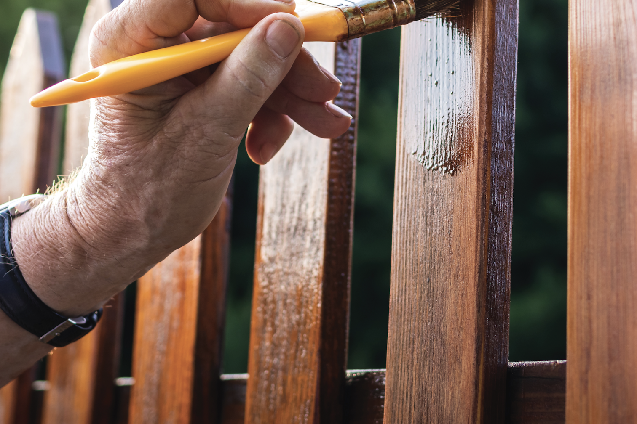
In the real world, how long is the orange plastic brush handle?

117 millimetres.

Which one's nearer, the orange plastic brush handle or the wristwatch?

The orange plastic brush handle.

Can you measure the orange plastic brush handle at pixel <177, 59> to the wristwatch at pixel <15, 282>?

146 millimetres.

